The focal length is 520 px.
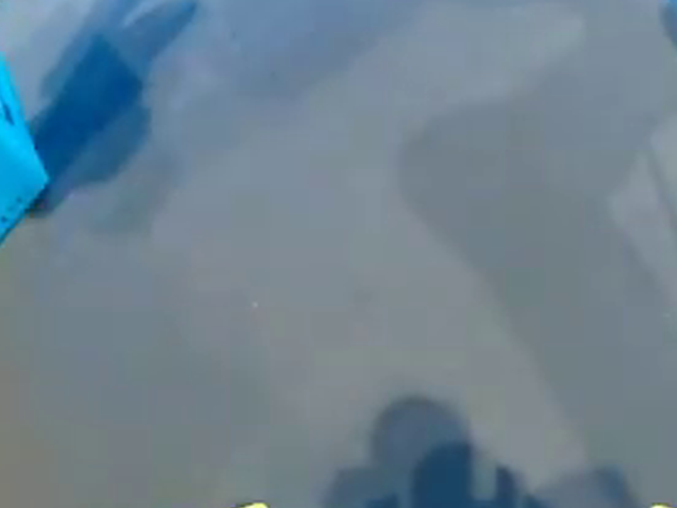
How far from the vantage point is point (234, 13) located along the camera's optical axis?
553 millimetres

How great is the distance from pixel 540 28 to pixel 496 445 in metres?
0.399

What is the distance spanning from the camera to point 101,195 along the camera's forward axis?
1.583 ft

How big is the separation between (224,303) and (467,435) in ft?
0.691

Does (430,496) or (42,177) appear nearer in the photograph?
(430,496)

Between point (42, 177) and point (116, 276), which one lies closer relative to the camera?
point (116, 276)

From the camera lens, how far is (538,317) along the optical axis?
0.349 metres

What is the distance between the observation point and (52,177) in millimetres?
513

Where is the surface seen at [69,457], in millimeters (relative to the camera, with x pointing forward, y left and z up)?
(383, 243, -161)

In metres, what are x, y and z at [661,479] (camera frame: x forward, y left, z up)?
(0.283, -0.219, -0.155)

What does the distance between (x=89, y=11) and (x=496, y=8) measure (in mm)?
569

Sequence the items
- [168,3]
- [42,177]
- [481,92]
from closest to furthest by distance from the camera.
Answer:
[481,92]
[42,177]
[168,3]

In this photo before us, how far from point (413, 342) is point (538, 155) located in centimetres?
18.7

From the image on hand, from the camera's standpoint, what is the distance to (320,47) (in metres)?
0.498

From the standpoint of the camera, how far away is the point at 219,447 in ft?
1.181

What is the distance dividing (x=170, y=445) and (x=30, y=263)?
259 mm

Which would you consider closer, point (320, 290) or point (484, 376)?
point (484, 376)

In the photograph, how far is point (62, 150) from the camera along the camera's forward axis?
0.527 meters

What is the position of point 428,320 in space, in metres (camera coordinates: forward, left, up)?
(0.365, -0.064, -0.047)

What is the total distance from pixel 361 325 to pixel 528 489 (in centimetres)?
16.6

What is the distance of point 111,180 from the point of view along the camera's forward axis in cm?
48.7

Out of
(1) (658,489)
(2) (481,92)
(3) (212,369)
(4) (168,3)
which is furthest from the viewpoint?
(4) (168,3)

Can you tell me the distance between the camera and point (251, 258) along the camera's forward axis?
16.33 inches
